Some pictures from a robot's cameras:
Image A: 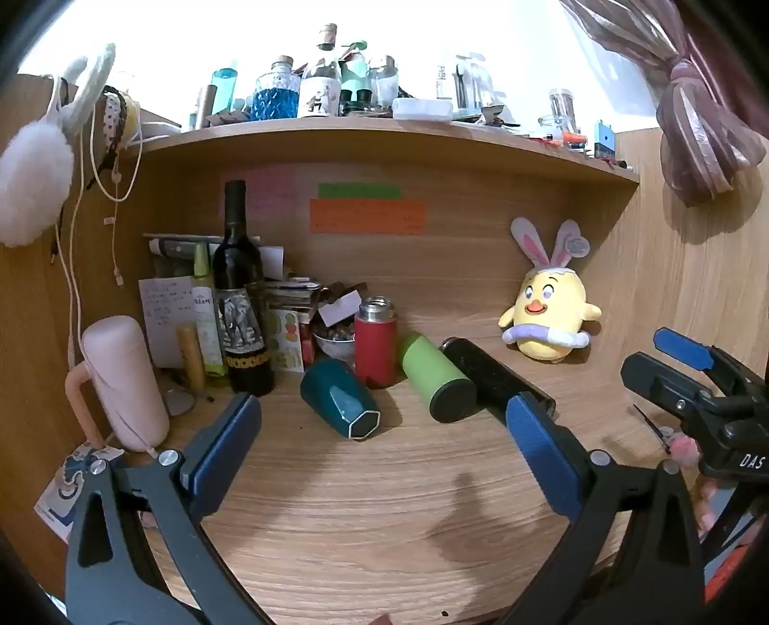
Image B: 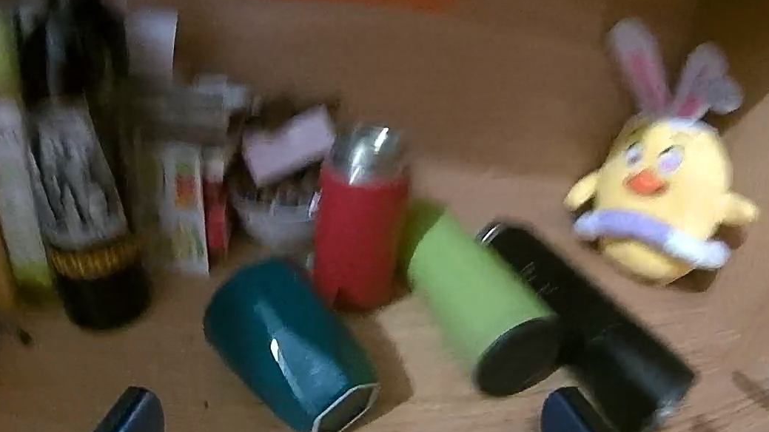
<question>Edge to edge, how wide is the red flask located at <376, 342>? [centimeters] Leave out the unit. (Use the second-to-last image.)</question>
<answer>5.9</answer>
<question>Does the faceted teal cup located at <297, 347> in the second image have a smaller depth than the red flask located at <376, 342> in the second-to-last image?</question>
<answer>Yes</answer>
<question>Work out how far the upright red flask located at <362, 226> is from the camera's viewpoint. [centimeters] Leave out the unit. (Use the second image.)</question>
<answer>29.6</answer>
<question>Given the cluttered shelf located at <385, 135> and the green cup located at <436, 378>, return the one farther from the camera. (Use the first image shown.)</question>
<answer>green cup</answer>
